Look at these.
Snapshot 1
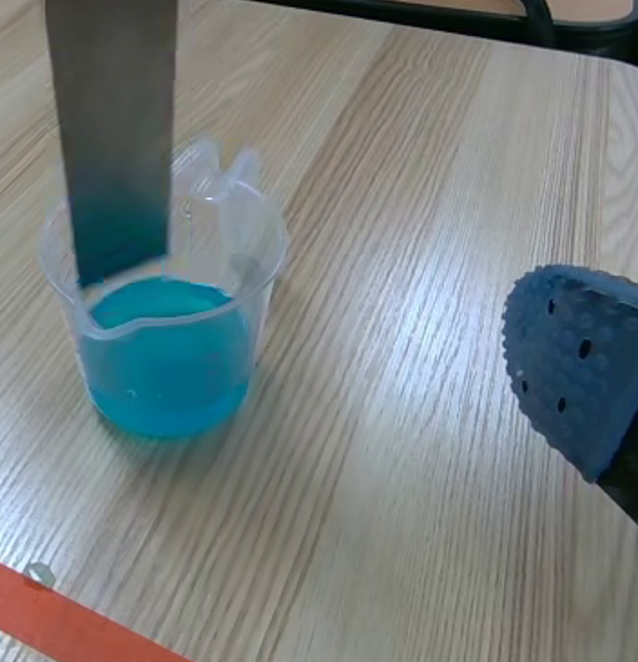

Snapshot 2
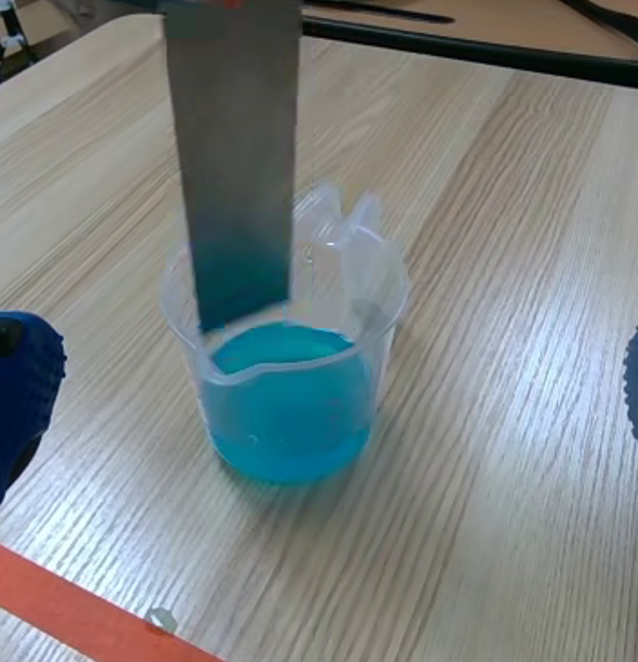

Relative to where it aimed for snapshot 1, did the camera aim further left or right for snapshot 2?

left

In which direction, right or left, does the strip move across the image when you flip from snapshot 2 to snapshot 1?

left

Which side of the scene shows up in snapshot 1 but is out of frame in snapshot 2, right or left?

right

